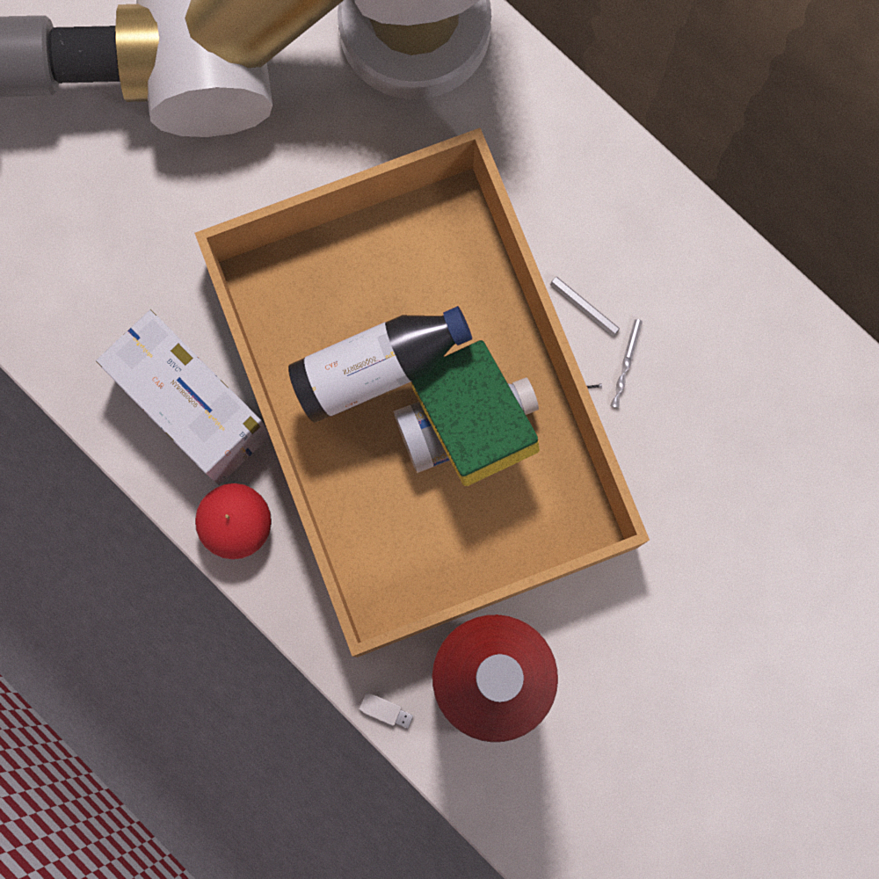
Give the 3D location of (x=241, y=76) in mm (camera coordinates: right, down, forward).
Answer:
(-166, -305, 1210)

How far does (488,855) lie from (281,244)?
561 mm

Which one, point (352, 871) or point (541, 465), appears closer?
point (541, 465)

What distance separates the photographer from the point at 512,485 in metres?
1.258

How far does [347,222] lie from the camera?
1.296 meters

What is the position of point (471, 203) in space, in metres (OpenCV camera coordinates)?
(0.029, -0.213, 1.299)

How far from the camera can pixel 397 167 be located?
123.0 cm

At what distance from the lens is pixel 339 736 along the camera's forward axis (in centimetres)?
187.8

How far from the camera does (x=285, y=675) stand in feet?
6.202

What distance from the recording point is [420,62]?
1287 millimetres

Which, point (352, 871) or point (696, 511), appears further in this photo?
point (352, 871)

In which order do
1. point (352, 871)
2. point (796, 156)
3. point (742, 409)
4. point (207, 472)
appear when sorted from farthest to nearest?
point (352, 871), point (796, 156), point (742, 409), point (207, 472)

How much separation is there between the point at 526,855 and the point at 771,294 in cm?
53.4

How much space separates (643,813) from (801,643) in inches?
7.80

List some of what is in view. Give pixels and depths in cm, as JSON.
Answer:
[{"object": "box", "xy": [184, 397], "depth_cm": 119.5}]

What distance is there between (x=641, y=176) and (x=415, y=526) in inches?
14.90

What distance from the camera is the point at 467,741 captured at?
1.225 metres

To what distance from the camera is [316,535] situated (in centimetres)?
117.8
